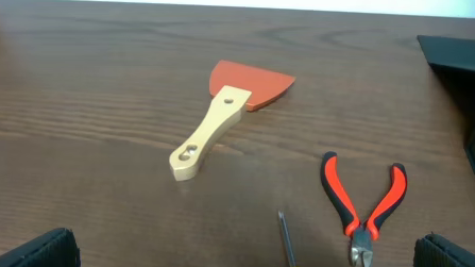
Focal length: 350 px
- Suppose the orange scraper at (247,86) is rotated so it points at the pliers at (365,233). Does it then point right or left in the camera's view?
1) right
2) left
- 1
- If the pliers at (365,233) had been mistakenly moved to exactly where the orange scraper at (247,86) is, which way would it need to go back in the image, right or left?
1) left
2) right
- 2
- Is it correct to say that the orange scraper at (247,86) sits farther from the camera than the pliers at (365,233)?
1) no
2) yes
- 2
